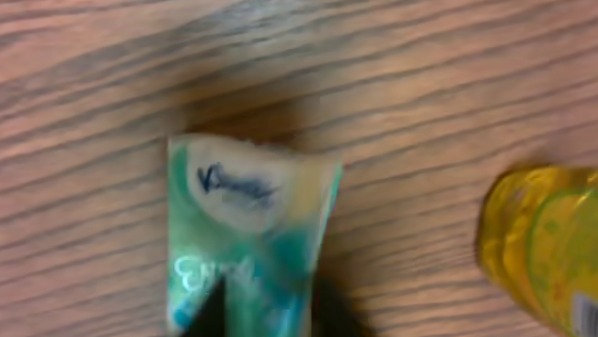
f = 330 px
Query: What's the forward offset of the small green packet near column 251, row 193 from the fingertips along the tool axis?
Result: ~0.005 metres
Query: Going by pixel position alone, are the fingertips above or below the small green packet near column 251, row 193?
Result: below
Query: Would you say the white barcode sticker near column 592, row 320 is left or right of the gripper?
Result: right
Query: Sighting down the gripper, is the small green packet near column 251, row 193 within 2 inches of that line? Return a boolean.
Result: true
